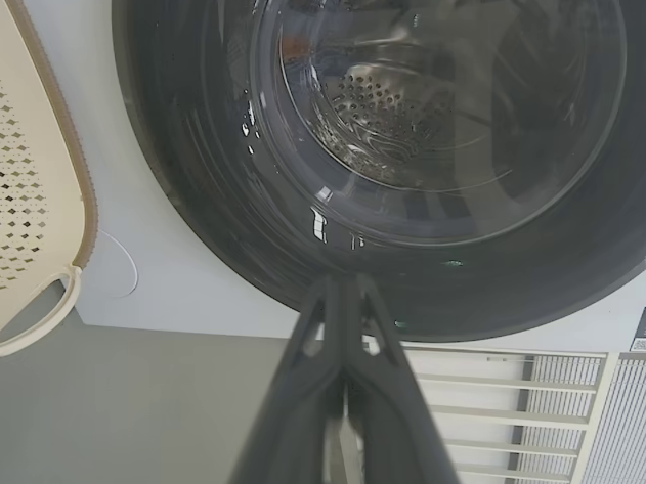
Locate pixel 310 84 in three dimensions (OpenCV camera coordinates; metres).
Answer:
(-0.010, -0.128, 0.400)

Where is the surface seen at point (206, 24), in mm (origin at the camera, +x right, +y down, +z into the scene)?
(-84, -156, 352)

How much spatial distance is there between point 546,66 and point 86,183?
0.407 metres

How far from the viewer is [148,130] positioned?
0.396 metres

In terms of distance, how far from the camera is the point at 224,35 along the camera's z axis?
361 mm

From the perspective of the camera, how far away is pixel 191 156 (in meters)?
0.402

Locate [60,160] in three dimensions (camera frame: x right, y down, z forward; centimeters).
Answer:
(-23.5, -7.3, 45.6)

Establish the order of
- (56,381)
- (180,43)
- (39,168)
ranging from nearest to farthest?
(180,43) < (39,168) < (56,381)

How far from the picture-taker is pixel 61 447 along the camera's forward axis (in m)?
0.638

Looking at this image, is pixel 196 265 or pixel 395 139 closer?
pixel 395 139

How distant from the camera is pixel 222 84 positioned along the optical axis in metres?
0.380

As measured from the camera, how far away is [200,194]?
1.380 feet

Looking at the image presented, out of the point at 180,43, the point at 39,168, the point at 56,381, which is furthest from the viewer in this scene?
the point at 56,381

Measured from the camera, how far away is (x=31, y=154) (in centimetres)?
45.3

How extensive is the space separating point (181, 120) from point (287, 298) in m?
0.180

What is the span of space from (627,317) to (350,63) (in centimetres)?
35.0

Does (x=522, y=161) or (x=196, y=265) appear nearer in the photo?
(x=522, y=161)

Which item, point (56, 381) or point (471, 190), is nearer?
point (471, 190)

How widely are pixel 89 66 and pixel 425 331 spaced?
1.204 feet

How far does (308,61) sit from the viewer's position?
390 mm

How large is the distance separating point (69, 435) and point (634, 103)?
70.5 centimetres

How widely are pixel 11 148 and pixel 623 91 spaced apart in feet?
1.657

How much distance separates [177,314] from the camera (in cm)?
58.2
